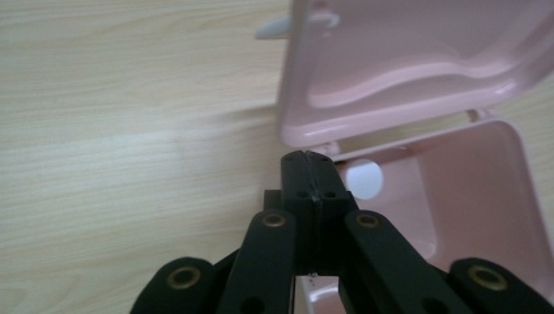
Which object has the greater depth, the surface at (126, 177) or the surface at (275, 236)?
(A) the surface at (275, 236)
(B) the surface at (126, 177)
-> B
the surface at (221, 67) further than 10 centimeters from cam
(A) No
(B) Yes
-> B
Could you check which is nearer to the camera, the surface at (241, 75) or the surface at (89, 244)?
(A) the surface at (89, 244)
(B) the surface at (241, 75)
-> A
